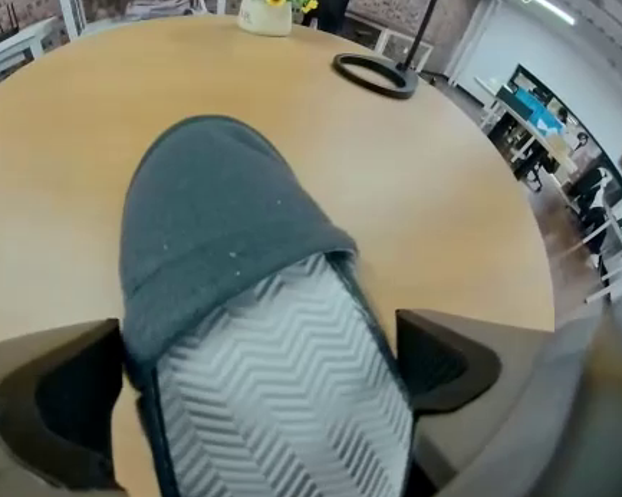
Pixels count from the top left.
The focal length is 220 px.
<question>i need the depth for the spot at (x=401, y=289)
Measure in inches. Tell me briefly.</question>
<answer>7.2 inches.</answer>
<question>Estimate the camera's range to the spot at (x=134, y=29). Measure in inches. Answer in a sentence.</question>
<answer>That's 11.3 inches.</answer>
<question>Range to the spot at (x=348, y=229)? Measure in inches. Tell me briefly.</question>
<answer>Somewhere near 7.5 inches.</answer>
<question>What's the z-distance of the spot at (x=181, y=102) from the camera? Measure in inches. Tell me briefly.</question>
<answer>Close to 7.9 inches.</answer>
